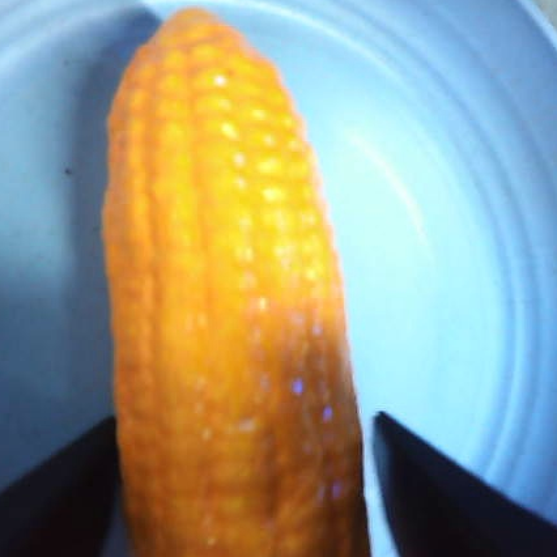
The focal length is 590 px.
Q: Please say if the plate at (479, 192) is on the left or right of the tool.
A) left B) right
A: B)
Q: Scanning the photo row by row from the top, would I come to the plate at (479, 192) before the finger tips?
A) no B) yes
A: B)
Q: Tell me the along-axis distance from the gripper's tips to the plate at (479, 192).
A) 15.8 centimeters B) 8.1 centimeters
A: B)
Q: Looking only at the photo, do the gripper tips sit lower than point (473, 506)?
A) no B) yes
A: A)
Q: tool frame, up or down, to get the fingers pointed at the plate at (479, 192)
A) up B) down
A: A)
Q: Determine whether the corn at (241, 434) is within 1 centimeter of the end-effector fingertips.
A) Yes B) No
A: B)
